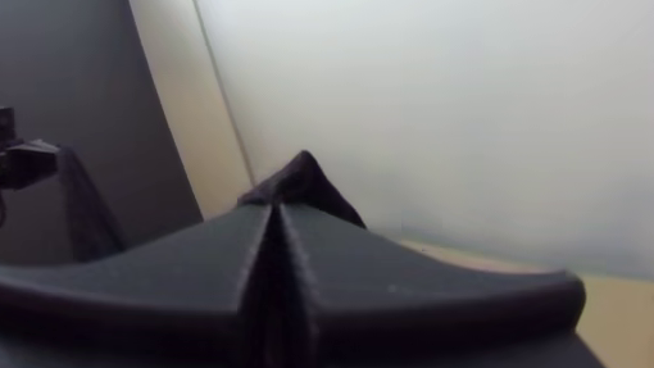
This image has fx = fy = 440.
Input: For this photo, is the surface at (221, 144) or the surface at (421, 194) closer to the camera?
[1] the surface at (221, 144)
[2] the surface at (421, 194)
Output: 2
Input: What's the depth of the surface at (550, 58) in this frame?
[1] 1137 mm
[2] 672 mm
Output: 2
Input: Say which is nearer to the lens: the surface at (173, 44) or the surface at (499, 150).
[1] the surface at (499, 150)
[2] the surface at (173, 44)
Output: 1
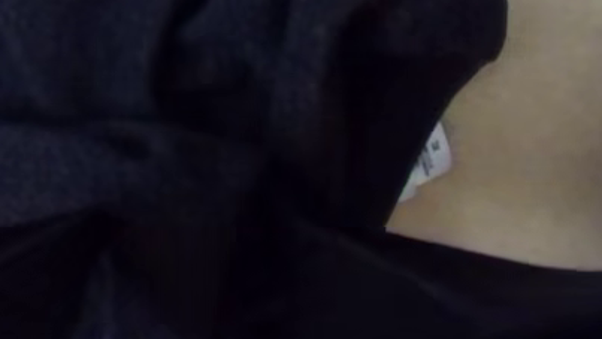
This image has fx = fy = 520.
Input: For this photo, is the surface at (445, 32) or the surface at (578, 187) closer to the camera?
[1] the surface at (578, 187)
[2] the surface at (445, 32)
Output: 2
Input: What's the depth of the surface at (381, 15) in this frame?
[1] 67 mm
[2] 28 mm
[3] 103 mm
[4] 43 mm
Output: 3
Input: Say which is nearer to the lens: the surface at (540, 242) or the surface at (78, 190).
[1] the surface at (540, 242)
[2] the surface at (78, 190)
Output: 2
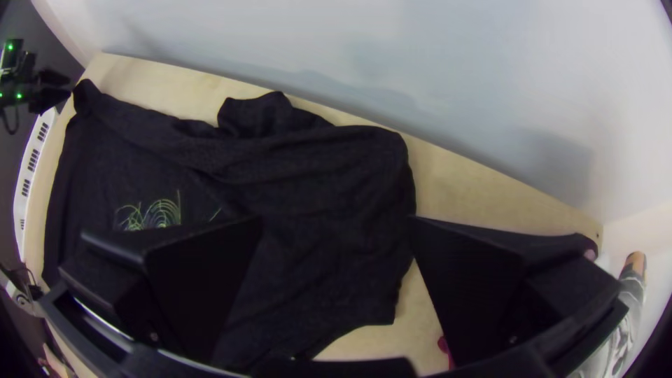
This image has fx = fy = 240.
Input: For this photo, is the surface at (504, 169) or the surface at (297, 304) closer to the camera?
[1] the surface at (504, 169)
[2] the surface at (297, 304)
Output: 2
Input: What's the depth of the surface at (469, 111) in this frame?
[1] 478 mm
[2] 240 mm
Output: 2
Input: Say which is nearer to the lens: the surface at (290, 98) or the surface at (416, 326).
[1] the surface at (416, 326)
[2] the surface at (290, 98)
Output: 1
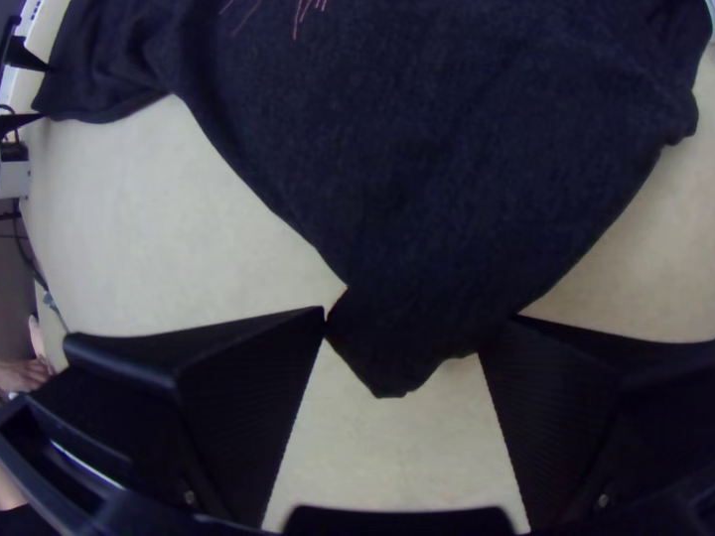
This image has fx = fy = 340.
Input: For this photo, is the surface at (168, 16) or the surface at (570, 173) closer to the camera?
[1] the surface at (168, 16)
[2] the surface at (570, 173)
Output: 2
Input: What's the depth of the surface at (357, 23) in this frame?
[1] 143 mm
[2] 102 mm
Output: 2
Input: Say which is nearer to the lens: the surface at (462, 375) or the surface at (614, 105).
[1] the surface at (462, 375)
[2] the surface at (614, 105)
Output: 2
